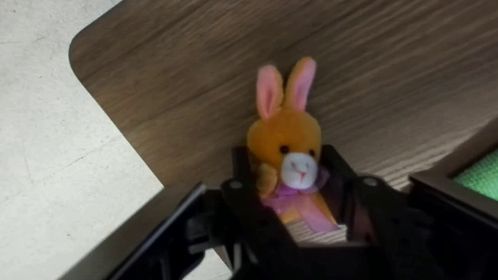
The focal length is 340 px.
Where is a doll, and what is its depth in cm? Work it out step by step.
Pixel: (283, 139)
Endpoints: (276, 68), (297, 219)
Apparent size = sqrt((297 - 276)^2 + (219 - 68)^2) = 152 px
Actual size: about 7.3 cm
Distance from the camera = focal length * actual size / apparent size = 340 * 7.3 / 152 = 16.3 cm
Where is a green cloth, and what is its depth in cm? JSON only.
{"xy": [493, 178], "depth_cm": 18.2}
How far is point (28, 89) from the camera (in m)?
0.936
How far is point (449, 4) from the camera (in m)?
0.154
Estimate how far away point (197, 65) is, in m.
0.175
